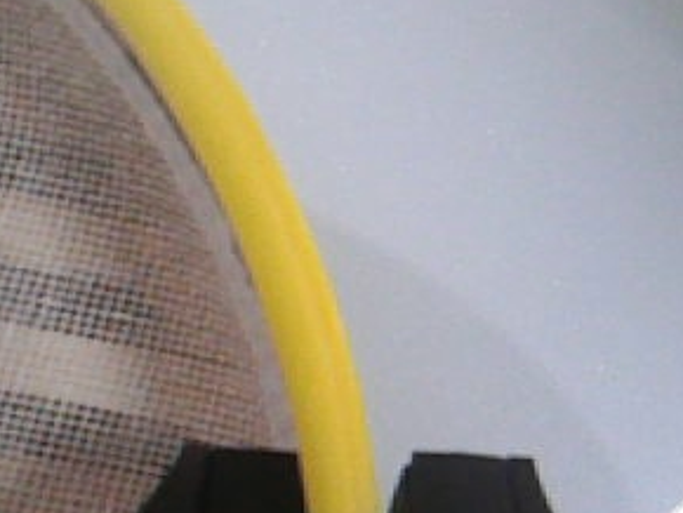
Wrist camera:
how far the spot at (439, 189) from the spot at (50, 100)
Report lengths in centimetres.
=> 10.3 cm
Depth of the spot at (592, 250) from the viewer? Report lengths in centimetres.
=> 24.1 cm
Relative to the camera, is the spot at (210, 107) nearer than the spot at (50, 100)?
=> yep
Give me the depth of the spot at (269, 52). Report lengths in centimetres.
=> 24.4 cm
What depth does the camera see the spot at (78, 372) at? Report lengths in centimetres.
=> 15.2 cm
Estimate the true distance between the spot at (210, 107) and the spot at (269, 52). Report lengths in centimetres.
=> 14.3 cm
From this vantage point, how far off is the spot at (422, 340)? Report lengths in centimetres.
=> 23.5 cm
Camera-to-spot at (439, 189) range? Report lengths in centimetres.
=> 24.1 cm
